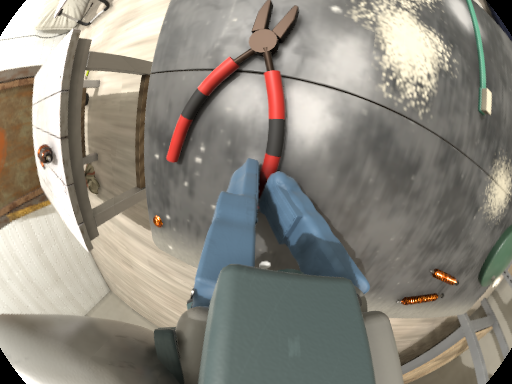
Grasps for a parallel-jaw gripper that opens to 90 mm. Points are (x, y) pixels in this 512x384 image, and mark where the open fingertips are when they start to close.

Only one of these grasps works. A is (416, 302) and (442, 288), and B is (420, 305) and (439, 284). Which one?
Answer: B

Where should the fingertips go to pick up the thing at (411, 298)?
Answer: [[412, 306], [427, 286]]

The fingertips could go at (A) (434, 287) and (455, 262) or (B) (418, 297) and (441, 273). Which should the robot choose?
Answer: A

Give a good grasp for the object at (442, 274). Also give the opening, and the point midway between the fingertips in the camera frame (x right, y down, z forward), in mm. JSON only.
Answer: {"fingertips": [[434, 283], [450, 265]], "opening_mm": 33, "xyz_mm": [245, 108, 127]}

